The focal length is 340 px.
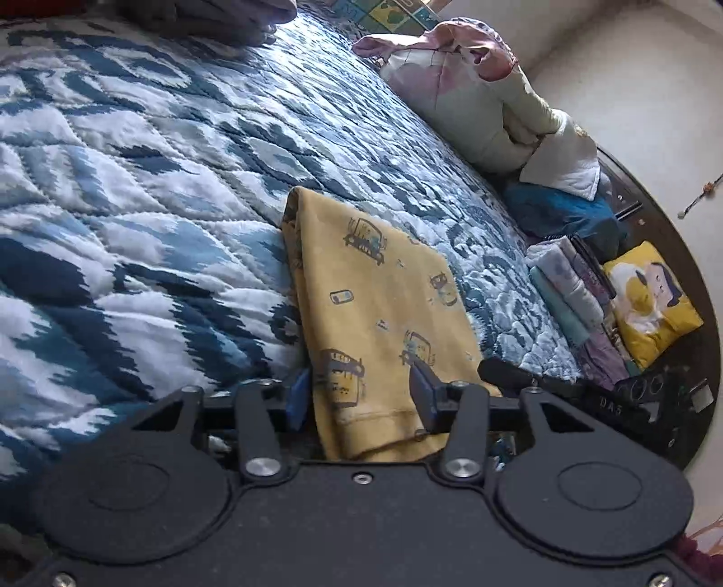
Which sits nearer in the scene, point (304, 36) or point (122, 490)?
point (122, 490)

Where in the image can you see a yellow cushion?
(651, 298)

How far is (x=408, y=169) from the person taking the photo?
0.465m

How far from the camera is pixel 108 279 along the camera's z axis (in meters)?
0.104

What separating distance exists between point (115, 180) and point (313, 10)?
64.14 inches

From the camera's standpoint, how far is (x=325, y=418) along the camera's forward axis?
131 millimetres

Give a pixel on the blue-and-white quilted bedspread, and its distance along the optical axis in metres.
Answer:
(136, 181), 0.132 metres

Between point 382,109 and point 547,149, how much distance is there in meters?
0.738

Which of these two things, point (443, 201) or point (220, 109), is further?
point (443, 201)

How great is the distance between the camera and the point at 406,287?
0.205m

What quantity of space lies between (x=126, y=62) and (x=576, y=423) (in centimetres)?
32.6

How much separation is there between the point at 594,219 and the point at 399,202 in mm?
904

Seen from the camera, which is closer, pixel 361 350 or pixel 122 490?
pixel 122 490

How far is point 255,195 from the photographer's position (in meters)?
0.191

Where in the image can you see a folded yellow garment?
(384,298)

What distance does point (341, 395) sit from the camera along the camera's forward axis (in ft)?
0.443

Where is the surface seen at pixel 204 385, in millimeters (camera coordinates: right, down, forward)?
(-60, 35, 114)

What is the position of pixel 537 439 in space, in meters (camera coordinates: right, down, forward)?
(0.040, 0.034, 0.064)

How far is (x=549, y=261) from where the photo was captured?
620mm

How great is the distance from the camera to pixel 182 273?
0.427 feet
